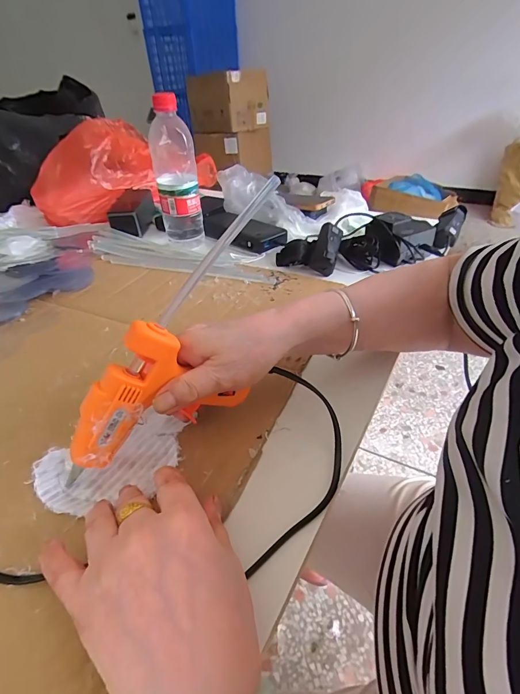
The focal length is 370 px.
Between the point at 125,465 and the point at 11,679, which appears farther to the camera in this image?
the point at 125,465

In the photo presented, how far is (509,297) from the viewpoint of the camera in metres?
0.28

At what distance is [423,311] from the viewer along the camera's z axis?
0.33m

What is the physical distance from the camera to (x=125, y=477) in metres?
0.28

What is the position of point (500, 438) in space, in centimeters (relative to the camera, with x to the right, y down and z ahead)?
(14.0, 5.3, 21.7)

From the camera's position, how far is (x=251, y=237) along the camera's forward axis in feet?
1.98

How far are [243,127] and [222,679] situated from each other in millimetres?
2789

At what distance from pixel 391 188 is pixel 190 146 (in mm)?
2413

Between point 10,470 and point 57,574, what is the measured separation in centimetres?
13.7

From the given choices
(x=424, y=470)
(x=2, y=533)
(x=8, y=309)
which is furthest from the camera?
(x=424, y=470)

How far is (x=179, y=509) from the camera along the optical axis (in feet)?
0.67

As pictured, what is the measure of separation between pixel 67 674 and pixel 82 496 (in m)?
0.10

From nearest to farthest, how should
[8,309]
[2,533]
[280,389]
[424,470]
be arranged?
[2,533]
[280,389]
[8,309]
[424,470]

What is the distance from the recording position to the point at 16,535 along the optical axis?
0.25 m

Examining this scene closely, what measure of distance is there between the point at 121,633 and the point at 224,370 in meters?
0.15

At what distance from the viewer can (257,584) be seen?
22.9 cm

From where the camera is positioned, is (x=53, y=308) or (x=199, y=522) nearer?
(x=199, y=522)

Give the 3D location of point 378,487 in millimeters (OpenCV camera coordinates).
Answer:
(150, 178, 472)

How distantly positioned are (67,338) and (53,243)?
0.29m

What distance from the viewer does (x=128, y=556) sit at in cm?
18.1

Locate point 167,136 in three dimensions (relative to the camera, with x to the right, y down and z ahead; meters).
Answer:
(-0.133, -0.300, 0.531)

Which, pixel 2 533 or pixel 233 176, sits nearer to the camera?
pixel 2 533

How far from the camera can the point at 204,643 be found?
16.2 cm
